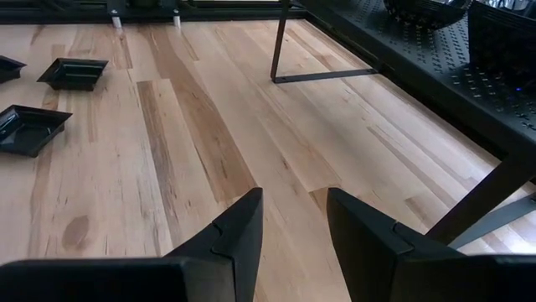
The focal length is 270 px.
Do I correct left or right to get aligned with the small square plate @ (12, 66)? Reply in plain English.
The small square plate @ (12, 66) is positioned to the gripper's left.
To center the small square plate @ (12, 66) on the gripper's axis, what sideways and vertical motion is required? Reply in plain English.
The sideways and vertical offset from the gripper's axis to the small square plate @ (12, 66) is 0.340 m left and 0.039 m up.
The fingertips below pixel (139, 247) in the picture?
No.
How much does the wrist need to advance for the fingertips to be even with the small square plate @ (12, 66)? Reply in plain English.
Ignoring sideways offset, the small square plate @ (12, 66) is ahead of the fingertips along the gripper's axis by 0.256 m.
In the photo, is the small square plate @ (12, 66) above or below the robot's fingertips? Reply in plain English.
In the photo, the small square plate @ (12, 66) is above the robot's fingertips.
